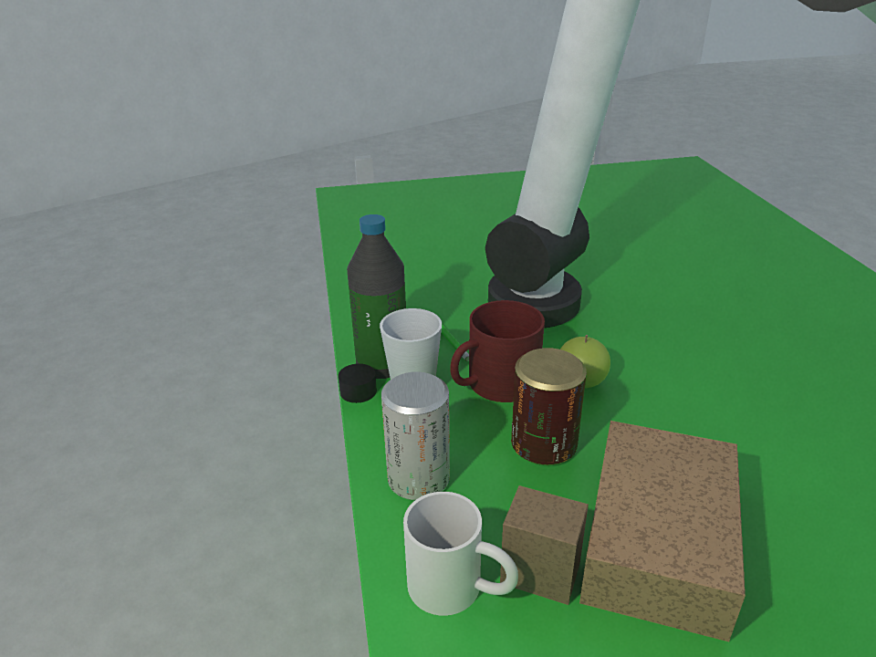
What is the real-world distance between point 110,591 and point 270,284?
129.7 cm

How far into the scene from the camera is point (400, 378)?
0.693m

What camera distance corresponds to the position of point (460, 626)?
1.959 feet

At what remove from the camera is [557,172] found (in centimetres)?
87.8

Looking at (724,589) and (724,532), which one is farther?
(724,532)

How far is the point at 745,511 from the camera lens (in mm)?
700

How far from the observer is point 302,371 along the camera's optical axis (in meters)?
2.066

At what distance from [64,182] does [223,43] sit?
3.177ft

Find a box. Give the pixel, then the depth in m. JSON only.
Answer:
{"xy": [545, 542], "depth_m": 0.582}

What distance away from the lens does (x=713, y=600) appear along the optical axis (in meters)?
0.561

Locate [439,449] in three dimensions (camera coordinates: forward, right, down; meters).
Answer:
(0.688, 0.001, 0.120)

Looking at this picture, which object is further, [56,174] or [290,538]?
[56,174]

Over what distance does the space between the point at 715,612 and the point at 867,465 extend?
0.311 m

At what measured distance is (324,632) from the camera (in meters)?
1.346

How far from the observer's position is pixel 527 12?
4229mm

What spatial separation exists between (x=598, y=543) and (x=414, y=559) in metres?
0.156

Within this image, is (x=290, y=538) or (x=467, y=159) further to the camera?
(x=467, y=159)

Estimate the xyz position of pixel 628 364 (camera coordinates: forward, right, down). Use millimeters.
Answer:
(914, 250, 47)
